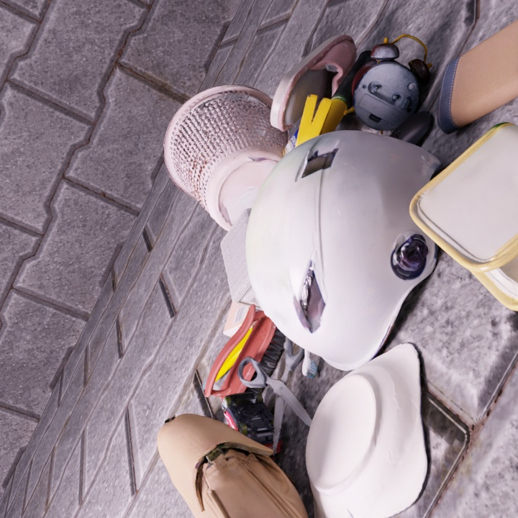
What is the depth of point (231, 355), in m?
1.002
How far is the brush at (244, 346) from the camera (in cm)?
87.7
